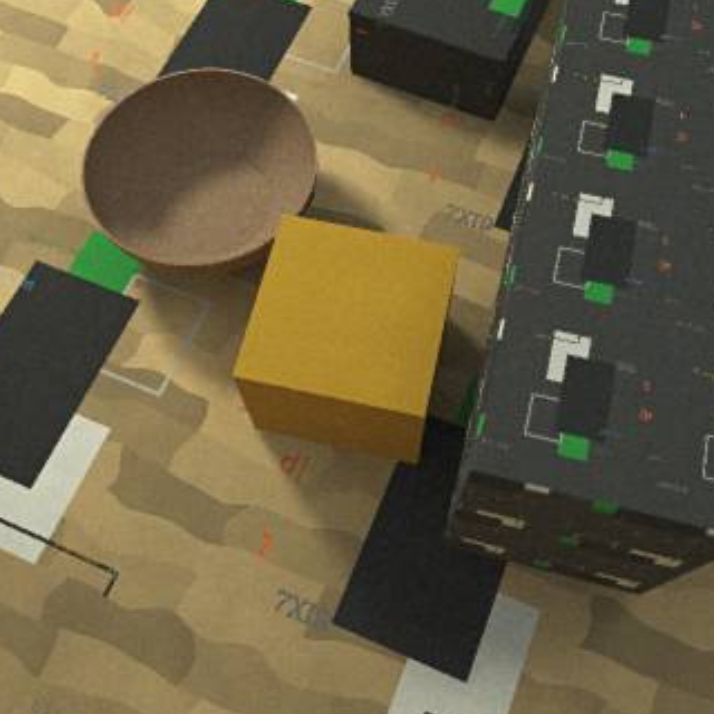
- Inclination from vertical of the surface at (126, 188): 43°
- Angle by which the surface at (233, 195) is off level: 0°
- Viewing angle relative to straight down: 22°
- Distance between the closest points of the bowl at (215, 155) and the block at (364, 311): 0.7 centimeters
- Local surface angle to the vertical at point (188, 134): 46°
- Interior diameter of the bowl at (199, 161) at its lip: 11.3 centimeters
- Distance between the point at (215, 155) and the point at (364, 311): 16.5 centimeters
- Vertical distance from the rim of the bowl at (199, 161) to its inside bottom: 4.1 centimeters
